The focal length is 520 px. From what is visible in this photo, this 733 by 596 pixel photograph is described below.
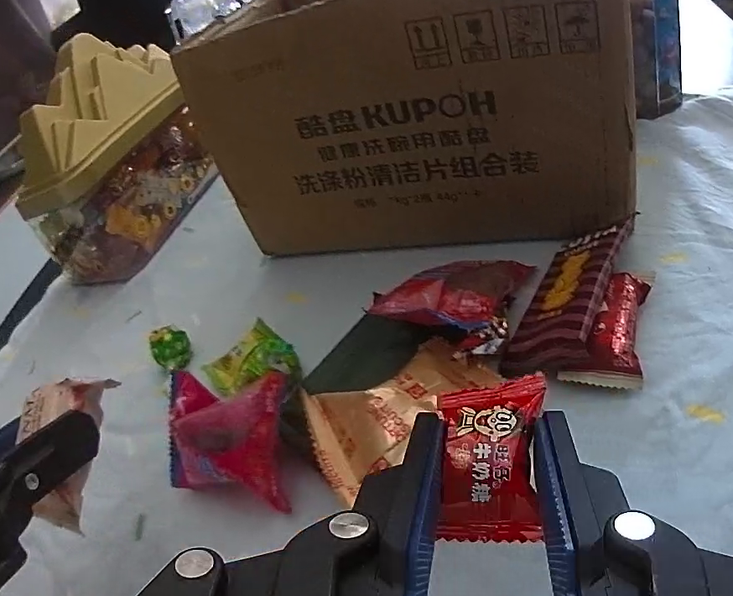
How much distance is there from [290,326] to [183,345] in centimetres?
6.7

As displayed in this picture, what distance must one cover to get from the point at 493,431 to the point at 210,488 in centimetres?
16.3

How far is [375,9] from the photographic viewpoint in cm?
19.6

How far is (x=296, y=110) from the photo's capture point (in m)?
0.25

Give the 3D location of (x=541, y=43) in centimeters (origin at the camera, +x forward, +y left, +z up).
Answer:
(18.5, -6.7, 10.5)

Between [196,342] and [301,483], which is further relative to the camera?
[196,342]

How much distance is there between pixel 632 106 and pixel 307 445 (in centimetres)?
20.7

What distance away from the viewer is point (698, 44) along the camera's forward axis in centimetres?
41.4

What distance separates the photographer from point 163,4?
4.748ft

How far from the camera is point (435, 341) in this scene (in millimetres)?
221

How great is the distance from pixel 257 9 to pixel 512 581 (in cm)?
35.9

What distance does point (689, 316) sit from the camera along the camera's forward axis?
0.642 feet

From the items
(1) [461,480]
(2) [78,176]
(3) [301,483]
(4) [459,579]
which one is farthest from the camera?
(2) [78,176]

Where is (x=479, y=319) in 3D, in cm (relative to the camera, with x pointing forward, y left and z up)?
(19.4, -4.3, -0.8)

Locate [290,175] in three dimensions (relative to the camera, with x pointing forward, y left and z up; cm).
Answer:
(28.1, 4.4, 6.7)

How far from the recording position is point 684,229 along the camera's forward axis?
0.23 m

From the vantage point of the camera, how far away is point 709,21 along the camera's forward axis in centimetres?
46.5

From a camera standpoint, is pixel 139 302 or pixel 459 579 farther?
pixel 139 302

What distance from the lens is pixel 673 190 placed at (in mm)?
259

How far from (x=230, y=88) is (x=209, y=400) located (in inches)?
6.03

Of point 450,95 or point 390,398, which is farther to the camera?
point 450,95

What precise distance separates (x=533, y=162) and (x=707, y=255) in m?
0.10

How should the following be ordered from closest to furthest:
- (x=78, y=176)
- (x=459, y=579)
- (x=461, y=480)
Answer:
(x=461, y=480) < (x=459, y=579) < (x=78, y=176)
